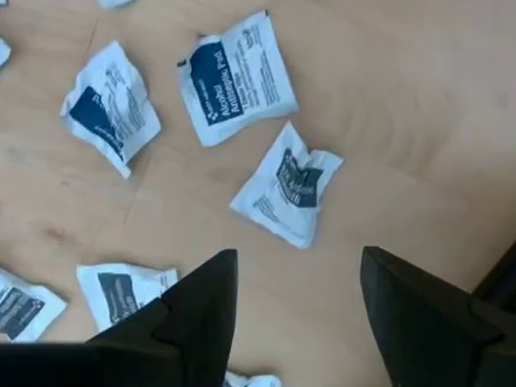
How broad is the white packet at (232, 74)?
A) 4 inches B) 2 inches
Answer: B
